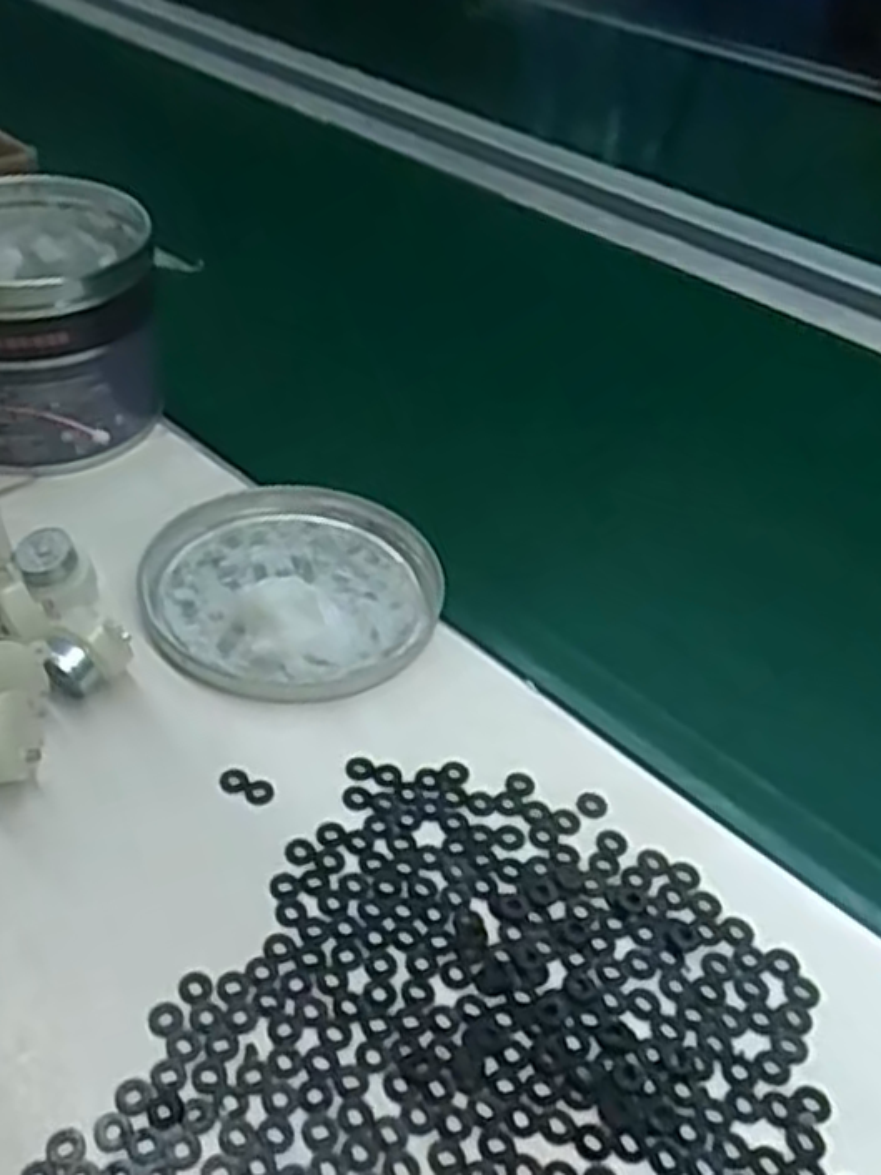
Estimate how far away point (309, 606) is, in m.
0.493
